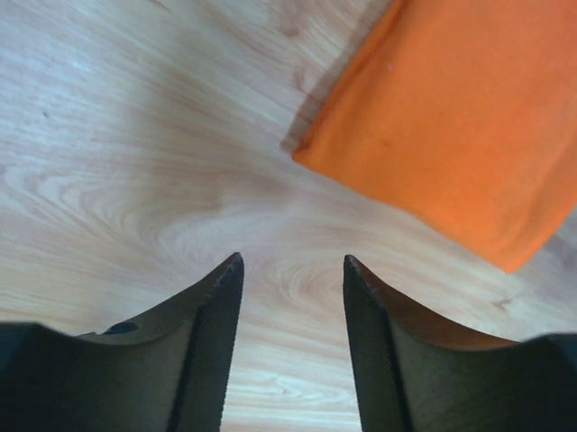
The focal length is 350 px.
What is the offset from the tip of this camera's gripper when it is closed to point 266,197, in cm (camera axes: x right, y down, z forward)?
(-1.3, -3.1, 2.6)

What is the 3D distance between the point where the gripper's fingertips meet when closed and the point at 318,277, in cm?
6.4

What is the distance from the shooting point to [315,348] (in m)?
0.236

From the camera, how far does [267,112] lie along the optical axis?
0.515 feet

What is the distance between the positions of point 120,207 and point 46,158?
0.106ft

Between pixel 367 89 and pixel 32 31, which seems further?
pixel 367 89

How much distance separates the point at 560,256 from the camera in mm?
296

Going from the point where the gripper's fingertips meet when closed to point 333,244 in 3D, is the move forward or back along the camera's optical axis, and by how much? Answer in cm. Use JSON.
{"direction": "forward", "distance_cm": 5.4}

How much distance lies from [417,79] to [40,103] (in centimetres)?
14.8

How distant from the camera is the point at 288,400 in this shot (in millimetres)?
249

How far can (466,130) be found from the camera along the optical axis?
0.173 meters

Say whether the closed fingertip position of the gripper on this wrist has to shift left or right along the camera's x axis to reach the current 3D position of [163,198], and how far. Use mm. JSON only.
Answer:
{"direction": "left", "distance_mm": 57}

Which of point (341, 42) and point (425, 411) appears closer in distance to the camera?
point (425, 411)

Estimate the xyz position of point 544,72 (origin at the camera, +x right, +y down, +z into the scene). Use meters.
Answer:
(0.127, -0.074, 0.176)

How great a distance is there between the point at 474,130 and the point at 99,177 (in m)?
0.175

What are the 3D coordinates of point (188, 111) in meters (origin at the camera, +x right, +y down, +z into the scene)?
(-0.044, -0.045, 0.145)

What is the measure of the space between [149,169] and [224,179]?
0.107ft

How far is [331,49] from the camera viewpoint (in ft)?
0.508

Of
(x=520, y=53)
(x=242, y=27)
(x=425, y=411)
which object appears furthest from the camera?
(x=520, y=53)

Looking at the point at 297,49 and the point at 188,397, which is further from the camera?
the point at 297,49

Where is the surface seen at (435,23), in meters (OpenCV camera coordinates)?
(0.057, -0.079, 0.141)

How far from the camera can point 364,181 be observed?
0.168 metres

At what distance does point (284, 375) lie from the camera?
9.30 inches

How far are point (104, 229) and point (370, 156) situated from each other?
0.122m

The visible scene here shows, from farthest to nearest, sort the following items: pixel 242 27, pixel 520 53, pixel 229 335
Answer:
pixel 520 53
pixel 242 27
pixel 229 335

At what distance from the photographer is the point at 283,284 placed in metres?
0.202

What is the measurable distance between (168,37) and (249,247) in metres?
0.101
